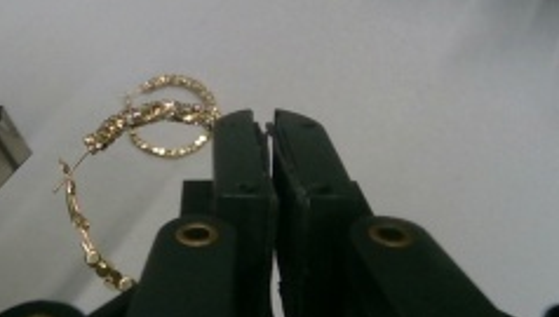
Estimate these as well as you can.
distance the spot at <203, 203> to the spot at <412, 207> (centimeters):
16.8
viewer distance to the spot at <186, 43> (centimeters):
25.8
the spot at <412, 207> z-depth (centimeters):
23.8
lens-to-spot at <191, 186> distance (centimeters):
9.0
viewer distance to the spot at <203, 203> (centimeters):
8.6
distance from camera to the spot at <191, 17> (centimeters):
26.6
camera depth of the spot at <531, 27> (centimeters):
29.6
